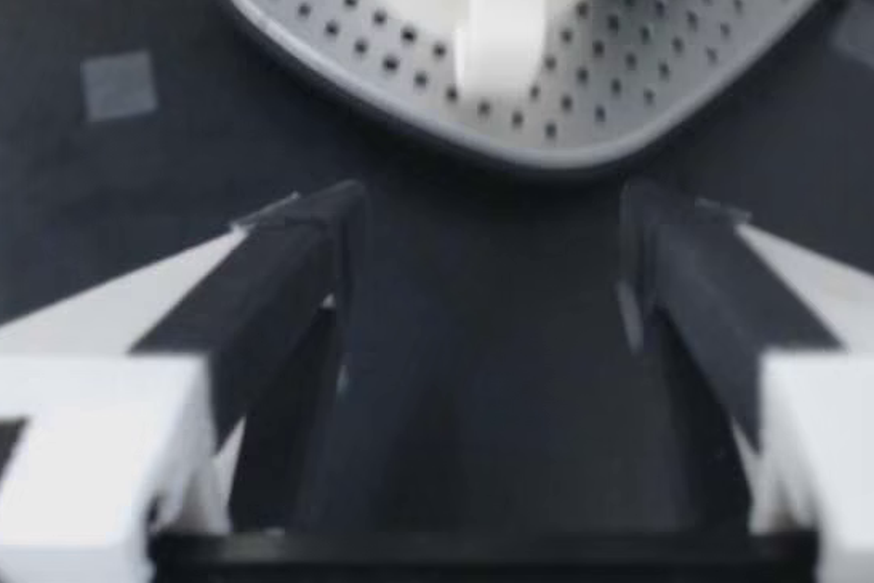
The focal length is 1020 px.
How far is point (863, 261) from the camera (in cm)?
29.8
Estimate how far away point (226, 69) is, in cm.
29.7
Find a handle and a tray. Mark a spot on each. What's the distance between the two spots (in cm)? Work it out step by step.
Handle: pixel (498, 15), depth ≈ 19.5 cm
Tray: pixel (652, 55), depth ≈ 27.2 cm
Gap in the image plane ≈ 4.2 cm
Depth gap = 27.2 - 19.5 = 7.7 cm
Straight-line distance = √(gap in the image plane² + depth gap²) = √(4.2² + 7.7²) = 8.8 cm
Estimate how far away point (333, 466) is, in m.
0.275
